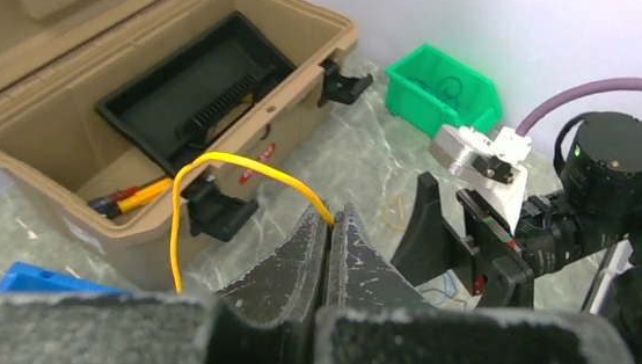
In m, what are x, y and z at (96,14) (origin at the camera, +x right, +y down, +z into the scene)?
(-0.287, -0.215, 0.649)

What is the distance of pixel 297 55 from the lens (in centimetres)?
80.1

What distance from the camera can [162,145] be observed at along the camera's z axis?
698 mm

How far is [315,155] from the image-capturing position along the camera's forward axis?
2.566ft

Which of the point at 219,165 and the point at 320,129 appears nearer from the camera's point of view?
the point at 219,165

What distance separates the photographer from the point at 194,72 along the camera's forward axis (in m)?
0.760

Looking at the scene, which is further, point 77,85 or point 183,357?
point 77,85

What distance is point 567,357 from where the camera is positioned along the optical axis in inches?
1.23

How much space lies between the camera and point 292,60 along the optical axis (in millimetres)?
813

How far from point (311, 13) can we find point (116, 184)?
36.8cm

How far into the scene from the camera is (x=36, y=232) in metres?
0.671

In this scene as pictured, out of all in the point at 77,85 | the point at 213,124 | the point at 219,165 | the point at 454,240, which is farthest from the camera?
the point at 213,124

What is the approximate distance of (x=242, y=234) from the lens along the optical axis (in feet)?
2.249

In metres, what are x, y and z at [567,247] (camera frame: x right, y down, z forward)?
(0.184, 0.049, 0.363)

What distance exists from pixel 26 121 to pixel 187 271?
0.254 meters

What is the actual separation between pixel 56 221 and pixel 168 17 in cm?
30.4

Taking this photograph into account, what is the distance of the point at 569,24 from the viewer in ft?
2.244

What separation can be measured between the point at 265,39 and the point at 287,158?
0.196 metres

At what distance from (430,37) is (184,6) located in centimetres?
41.3

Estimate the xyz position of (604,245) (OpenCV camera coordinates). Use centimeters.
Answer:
(21.7, 4.8, 36.9)

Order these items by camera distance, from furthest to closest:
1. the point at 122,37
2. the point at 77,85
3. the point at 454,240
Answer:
the point at 122,37, the point at 77,85, the point at 454,240

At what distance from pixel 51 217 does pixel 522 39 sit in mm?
699

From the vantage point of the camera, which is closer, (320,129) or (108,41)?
(108,41)
